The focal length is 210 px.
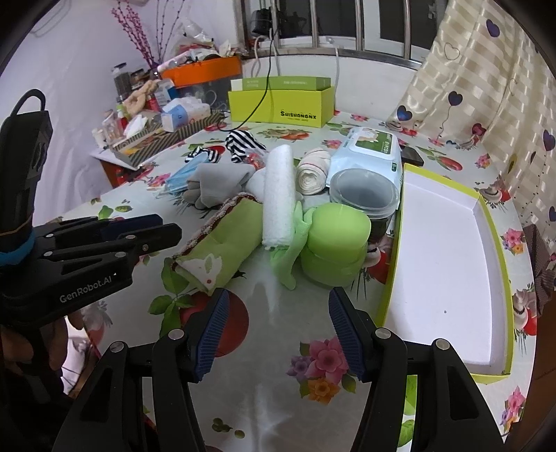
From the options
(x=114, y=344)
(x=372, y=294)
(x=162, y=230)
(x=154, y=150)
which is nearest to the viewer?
(x=114, y=344)

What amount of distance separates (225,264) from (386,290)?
141 mm

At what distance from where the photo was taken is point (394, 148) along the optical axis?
241 millimetres

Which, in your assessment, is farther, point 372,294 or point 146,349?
point 372,294

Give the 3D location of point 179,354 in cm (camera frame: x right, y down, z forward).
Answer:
(-3.7, 4.5, 6.6)

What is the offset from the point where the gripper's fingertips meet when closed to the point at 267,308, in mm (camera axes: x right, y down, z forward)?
(-9, 25, 47)

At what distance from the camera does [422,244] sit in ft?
0.68

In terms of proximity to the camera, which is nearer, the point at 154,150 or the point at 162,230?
the point at 162,230

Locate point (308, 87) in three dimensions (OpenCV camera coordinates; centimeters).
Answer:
(7.0, -34.3, 40.3)

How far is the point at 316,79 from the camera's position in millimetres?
387

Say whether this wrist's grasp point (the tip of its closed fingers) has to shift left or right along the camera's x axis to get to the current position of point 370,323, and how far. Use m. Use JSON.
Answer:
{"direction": "right", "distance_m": 0.039}

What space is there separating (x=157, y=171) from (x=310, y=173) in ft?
1.05

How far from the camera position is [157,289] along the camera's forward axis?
0.630 ft

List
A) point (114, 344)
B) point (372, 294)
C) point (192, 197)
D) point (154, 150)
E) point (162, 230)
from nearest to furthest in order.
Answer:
point (114, 344)
point (162, 230)
point (372, 294)
point (192, 197)
point (154, 150)

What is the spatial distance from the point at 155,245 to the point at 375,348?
0.484 feet

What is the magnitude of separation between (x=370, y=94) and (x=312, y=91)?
0.722 feet

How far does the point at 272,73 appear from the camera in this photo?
1.896ft

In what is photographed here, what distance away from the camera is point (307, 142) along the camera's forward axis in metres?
0.41

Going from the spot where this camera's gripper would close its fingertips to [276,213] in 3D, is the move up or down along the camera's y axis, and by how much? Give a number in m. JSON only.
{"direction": "up", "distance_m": 0.057}

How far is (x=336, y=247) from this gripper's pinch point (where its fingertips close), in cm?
5.2

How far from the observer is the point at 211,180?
0.784ft

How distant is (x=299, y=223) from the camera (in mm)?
148

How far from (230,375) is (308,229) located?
0.13m

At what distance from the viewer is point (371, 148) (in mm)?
238

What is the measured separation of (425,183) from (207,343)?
0.35 meters

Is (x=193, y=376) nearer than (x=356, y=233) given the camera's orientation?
Yes

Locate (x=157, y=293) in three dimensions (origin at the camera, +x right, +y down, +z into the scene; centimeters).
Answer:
(-12.3, 5.8, 18.9)
